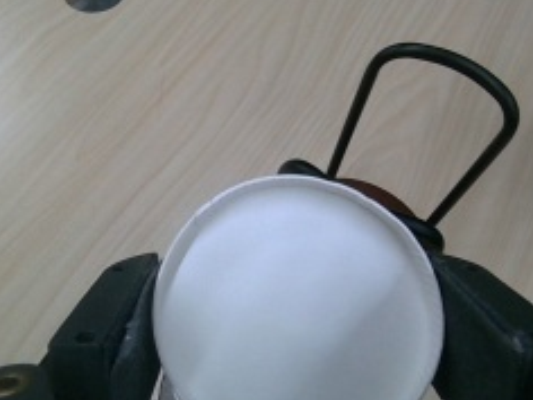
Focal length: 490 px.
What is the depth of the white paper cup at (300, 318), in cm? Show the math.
Actual size ≈ 5.0 cm
Edge pixels: (162, 353), (433, 285)
Size in pixels = √((433 - 162)² + (353 - 285)²) = 279 px
Depth = focal length × actual size / size in pixels = 490 × 5.0 / 279 = 8.8 cm
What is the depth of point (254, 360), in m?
0.084
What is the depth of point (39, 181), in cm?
31.7
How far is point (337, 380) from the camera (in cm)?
8.3
